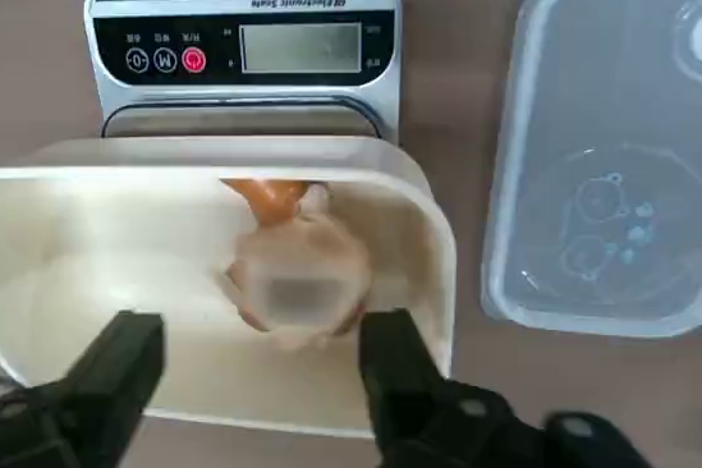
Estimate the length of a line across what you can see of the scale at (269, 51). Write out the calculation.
Actual size: about 14.7 cm
Opposite edges: (91, 53), (400, 53)
Size in pixels = 400 - 91 = 309 px
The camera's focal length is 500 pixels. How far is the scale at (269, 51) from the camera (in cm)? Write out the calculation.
Distance = focal length * actual size / size in pixels = 500 * 14.7 / 309 = 23.8 cm
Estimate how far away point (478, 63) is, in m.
0.228
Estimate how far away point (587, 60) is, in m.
0.218
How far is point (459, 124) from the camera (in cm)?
24.0
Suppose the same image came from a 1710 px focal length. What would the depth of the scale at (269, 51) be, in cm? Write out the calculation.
Distance = focal length * actual size / size in pixels = 1710 * 14.7 / 309 = 81.3 cm
